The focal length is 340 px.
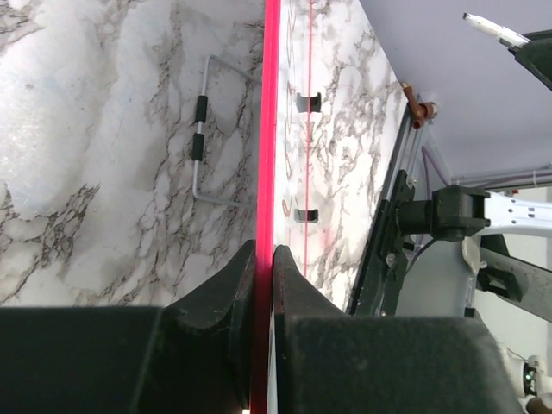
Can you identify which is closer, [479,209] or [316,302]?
[316,302]

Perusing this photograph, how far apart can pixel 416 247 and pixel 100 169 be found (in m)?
0.624

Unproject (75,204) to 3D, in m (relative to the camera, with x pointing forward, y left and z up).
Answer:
(0.254, 0.154, 0.005)

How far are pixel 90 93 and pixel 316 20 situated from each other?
0.368 meters

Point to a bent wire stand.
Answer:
(200,139)

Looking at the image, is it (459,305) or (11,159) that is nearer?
(11,159)

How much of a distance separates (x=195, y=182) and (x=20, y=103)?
0.146 m

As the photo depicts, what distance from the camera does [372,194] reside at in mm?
591

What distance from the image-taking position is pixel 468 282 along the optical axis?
0.972 meters

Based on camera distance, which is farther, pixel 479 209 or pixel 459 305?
pixel 459 305

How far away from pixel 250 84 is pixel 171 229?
19.6cm

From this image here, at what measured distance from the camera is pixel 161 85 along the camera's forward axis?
31.1 centimetres

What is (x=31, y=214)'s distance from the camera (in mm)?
233

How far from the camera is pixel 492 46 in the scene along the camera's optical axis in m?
0.617

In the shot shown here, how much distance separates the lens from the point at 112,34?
0.281 m

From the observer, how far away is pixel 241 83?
384mm

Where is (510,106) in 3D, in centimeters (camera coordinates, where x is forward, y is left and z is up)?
(70.0, -48.6, 21.9)

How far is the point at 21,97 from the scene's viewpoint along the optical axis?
233 mm
